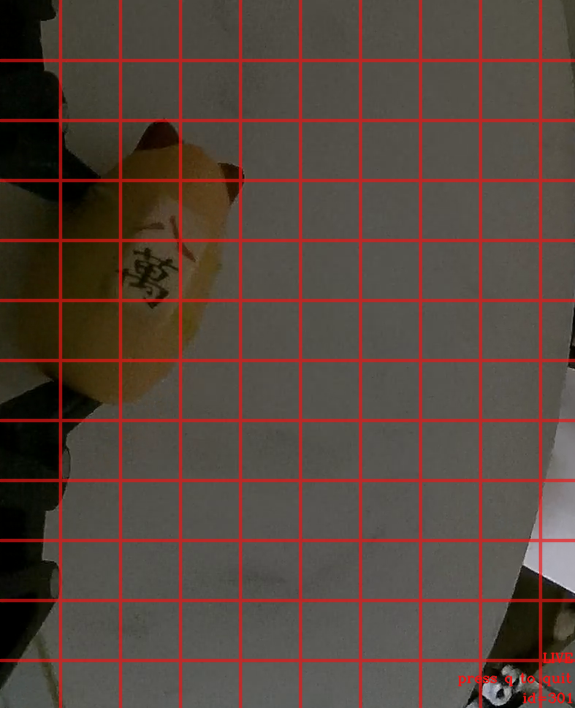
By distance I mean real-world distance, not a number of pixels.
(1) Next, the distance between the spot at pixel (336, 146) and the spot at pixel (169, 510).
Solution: roughly 5.6 inches
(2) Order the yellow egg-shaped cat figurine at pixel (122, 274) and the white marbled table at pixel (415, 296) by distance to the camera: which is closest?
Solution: The yellow egg-shaped cat figurine is in front.
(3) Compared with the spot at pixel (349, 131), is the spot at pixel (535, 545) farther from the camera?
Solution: yes
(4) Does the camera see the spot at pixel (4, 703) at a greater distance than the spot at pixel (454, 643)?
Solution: no
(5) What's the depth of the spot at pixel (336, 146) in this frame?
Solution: I'd estimate 7.4 inches.
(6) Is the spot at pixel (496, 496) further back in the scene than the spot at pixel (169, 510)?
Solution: yes
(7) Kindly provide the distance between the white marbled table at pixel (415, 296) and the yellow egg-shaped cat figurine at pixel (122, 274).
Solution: It's about 5.5 inches.
